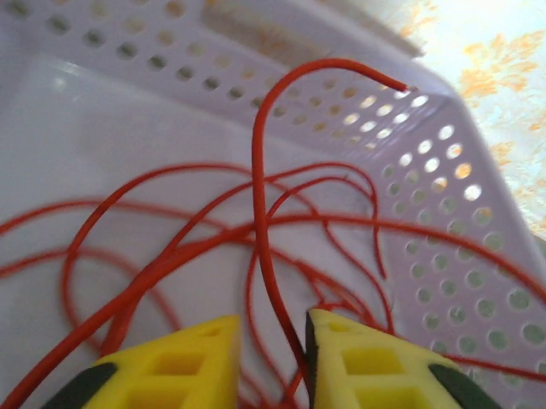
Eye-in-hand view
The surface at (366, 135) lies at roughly 22.5 centimeters from the camera.
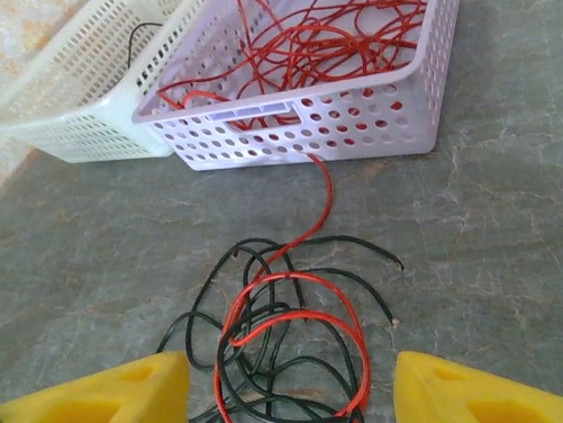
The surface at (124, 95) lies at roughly 38.6 centimeters from the camera.
